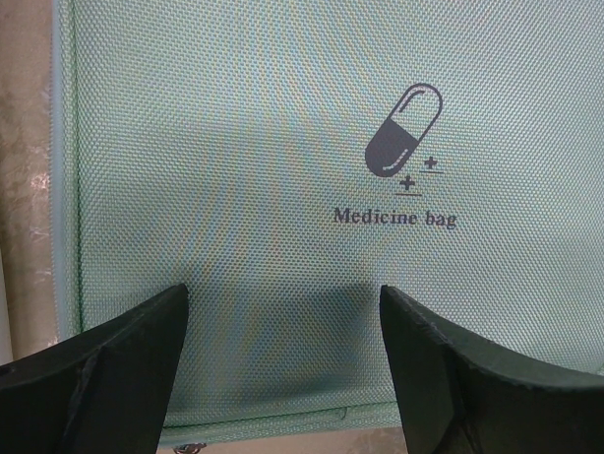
The surface at (x=258, y=386) lies at a distance from the surface at (x=330, y=340) of about 0.034 m.
Between the surface at (x=43, y=164) and the surface at (x=258, y=386), the one closer to the camera is the surface at (x=258, y=386).
The surface at (x=150, y=127) is at a depth of 0.135 m.
The actual distance between the surface at (x=254, y=39) and the surface at (x=150, y=127) is close to 0.050 m.
